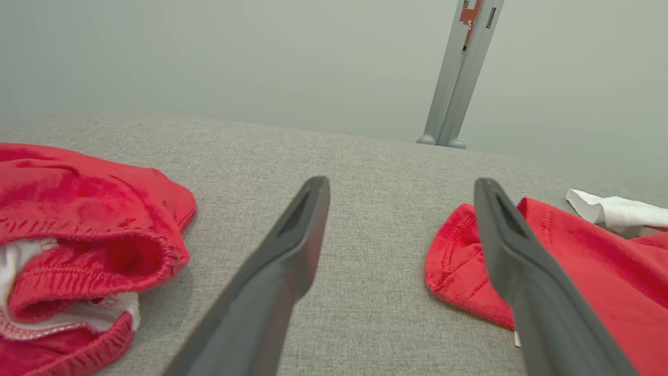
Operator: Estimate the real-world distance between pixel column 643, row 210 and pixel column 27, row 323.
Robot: 38.7 cm
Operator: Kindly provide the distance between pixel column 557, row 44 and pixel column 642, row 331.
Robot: 58.8 cm
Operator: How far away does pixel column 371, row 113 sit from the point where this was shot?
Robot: 69.5 cm
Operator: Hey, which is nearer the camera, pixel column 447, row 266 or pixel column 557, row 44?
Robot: pixel column 447, row 266
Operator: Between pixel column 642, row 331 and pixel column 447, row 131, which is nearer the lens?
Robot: pixel column 642, row 331
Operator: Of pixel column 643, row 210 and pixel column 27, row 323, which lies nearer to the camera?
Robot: pixel column 27, row 323
